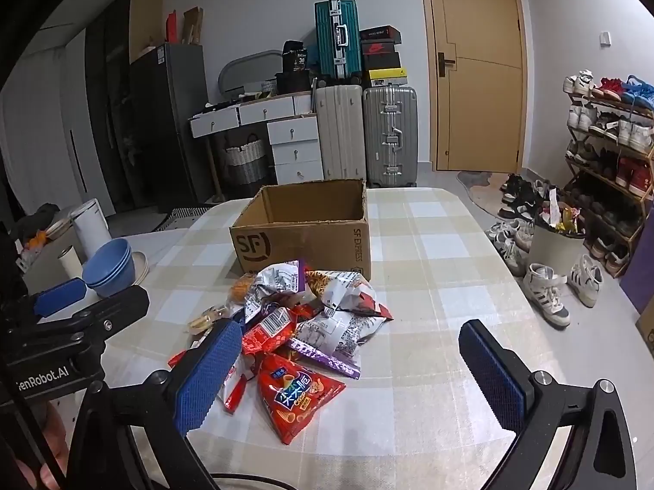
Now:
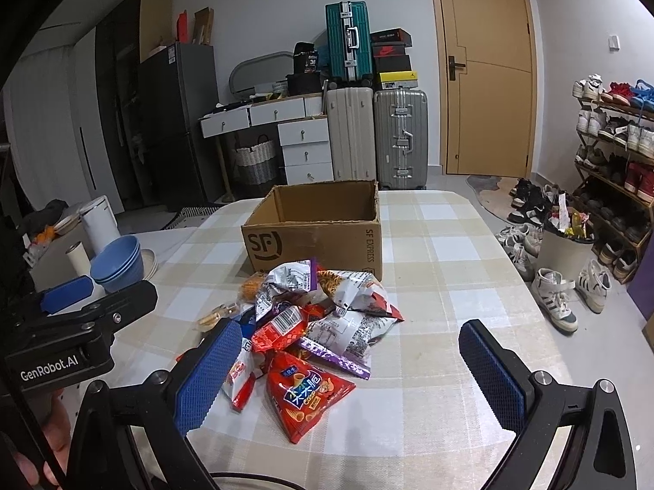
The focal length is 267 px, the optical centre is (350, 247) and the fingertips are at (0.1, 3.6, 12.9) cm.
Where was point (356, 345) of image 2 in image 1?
[345, 345]
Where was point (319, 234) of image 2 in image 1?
[307, 234]
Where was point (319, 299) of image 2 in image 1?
[308, 299]
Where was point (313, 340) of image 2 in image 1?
[302, 341]
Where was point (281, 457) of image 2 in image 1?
[275, 457]
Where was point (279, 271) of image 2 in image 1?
[267, 273]
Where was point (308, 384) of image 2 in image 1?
[297, 385]
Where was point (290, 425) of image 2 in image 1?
[281, 426]
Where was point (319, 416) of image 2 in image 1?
[310, 417]
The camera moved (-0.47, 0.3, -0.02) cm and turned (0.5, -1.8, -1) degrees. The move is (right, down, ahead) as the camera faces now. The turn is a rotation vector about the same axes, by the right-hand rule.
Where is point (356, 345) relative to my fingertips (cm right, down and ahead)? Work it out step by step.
Same point in image 1: (345, 345)
Lens distortion: small
Without the rotation = (345, 345) rotated by (-0.5, 1.8, 1) degrees = (352, 348)
Shift in x = 352 - 356 = -4 px, too small to triangulate
Estimated depth: about 25.6 cm
Right of the camera: about 0.7 cm
Down from the camera: about 9.9 cm
Offset = (right, down, depth) - fingertips = (0.7, 9.9, 25.6) - (0.1, 3.6, 12.9) = (0.6, 6.3, 12.7) cm
Would the fingertips close on that exact spot? no
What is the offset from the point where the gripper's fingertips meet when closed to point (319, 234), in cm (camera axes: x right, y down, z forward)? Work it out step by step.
Same point in image 1: (307, 234)
Lens distortion: small
Without the rotation = (307, 234) rotated by (-0.5, 1.8, 1) degrees = (316, 236)
Shift in x = 316 - 319 = -3 px, too small to triangulate
Estimated depth: about 35.6 cm
Right of the camera = (x - centre x) * depth / focal length = (319 - 350) * 35.6 / 267 = -4.1 cm
Down from the camera = (y - centre y) * depth / focal length = (234 - 247) * 35.6 / 267 = -1.7 cm
Offset = (right, down, depth) - fingertips = (-4.1, -1.7, 35.6) - (0.1, 3.6, 12.9) = (-4.2, -5.3, 22.7) cm
Would the fingertips close on that exact spot? no
